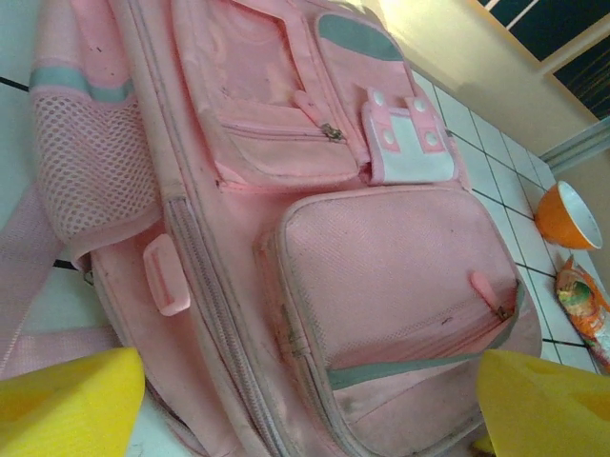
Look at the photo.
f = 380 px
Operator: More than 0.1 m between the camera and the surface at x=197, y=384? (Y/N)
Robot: Y
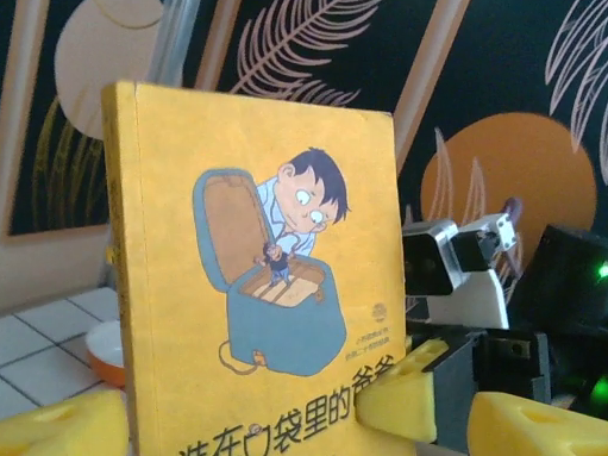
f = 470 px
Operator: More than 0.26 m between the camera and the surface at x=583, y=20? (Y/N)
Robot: Y
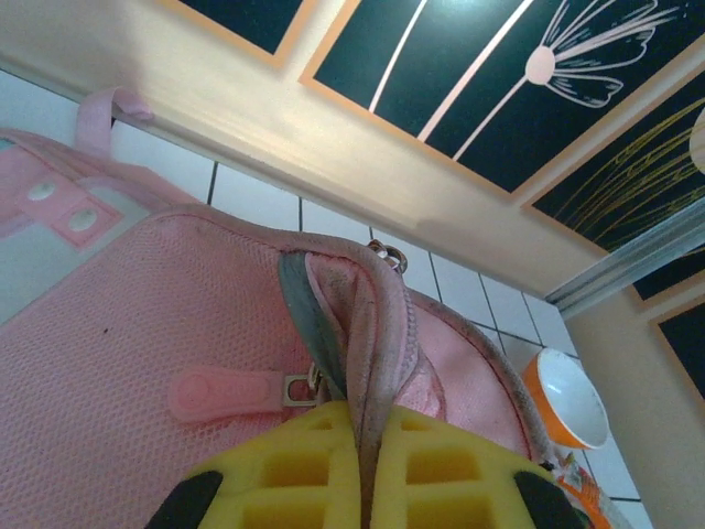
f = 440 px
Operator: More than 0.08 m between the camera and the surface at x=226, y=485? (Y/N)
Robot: N
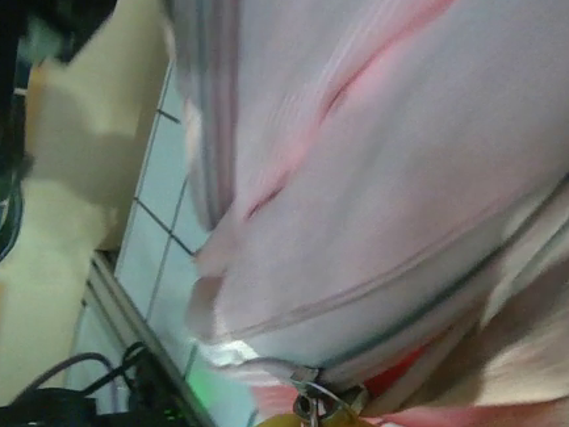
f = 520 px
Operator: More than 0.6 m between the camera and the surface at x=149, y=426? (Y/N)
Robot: N
